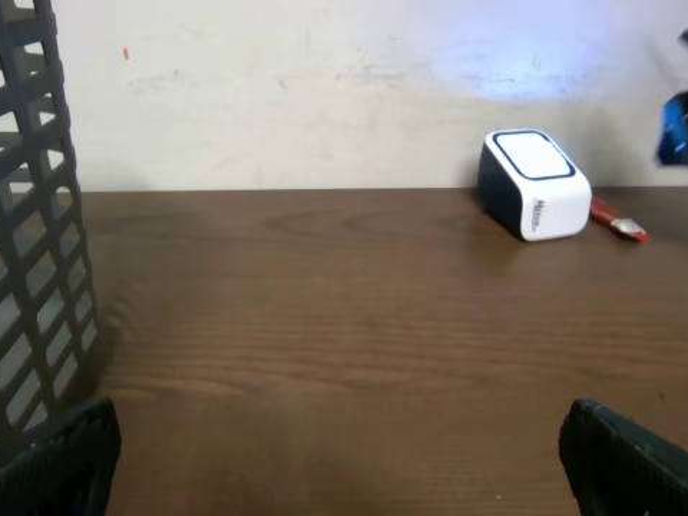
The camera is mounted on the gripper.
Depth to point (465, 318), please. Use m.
0.396 meters.

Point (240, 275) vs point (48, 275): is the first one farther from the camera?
Yes.

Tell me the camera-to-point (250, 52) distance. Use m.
0.535 meters.

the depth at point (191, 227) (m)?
0.527 meters.

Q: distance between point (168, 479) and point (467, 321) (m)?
0.254 meters.

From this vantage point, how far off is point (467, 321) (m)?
0.394 meters.

